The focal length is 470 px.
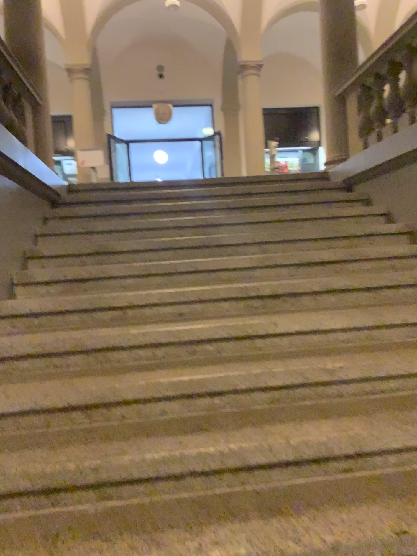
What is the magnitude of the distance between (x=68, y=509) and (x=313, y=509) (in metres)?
0.75

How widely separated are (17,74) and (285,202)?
96.8 inches

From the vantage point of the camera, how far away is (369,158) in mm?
3541

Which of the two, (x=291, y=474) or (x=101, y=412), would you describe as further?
(x=101, y=412)

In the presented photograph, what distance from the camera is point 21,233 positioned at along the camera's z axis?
3.03 metres

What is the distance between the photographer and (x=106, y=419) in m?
1.79

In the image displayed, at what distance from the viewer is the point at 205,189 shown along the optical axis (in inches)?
164

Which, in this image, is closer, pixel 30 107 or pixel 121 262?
pixel 121 262

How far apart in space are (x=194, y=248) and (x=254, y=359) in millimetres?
1237

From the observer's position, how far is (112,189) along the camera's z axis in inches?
171

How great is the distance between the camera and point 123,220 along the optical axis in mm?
3615

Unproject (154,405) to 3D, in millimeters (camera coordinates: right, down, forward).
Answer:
(-211, 501, 1856)

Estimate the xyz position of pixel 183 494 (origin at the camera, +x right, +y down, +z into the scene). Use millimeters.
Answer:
(-80, 691, 1516)

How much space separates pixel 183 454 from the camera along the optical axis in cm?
157

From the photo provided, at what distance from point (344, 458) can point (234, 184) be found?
3026 millimetres

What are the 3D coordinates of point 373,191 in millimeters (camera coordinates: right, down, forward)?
(1282, -673, 3653)

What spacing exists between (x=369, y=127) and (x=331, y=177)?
63 centimetres

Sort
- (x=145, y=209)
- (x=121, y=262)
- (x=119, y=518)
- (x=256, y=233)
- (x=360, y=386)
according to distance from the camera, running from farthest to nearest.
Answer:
(x=145, y=209) → (x=256, y=233) → (x=121, y=262) → (x=360, y=386) → (x=119, y=518)

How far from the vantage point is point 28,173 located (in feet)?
9.84

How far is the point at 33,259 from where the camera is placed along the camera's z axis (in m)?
2.93

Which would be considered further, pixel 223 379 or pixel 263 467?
pixel 223 379

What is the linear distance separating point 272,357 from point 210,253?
1133 mm

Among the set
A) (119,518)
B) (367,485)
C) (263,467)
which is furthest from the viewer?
(263,467)
